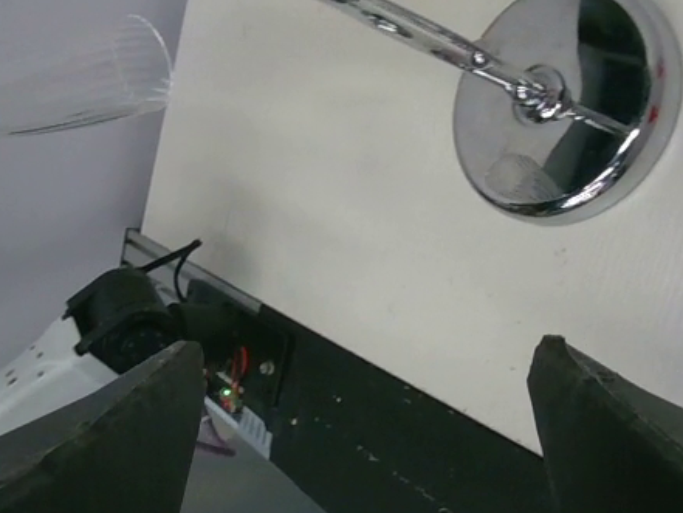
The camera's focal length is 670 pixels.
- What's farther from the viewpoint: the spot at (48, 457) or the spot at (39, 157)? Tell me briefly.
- The spot at (39, 157), by depth.
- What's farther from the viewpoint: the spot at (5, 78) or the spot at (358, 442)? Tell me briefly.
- The spot at (358, 442), by depth.
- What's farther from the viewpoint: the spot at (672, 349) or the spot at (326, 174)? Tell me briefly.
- The spot at (326, 174), by depth.
